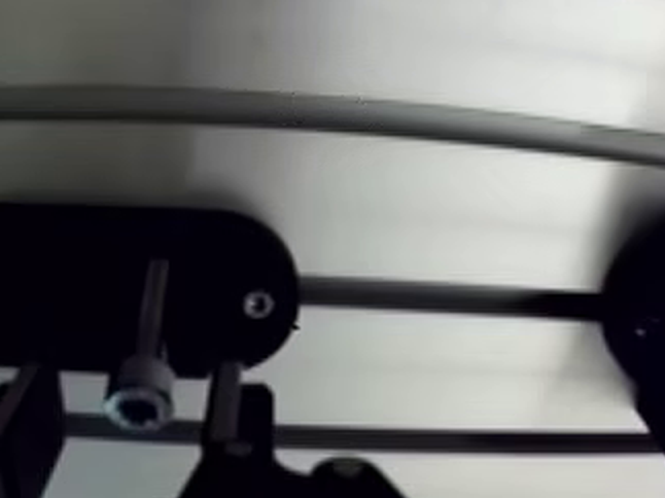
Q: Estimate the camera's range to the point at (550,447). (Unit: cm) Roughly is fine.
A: 25
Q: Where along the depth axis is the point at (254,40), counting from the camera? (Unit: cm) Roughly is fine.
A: 19
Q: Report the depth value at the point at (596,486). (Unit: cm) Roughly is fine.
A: 26
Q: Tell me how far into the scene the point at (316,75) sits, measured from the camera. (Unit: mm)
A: 197
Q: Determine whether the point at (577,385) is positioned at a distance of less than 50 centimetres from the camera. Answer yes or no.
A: yes
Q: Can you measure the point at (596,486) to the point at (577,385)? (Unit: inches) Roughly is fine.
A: 2
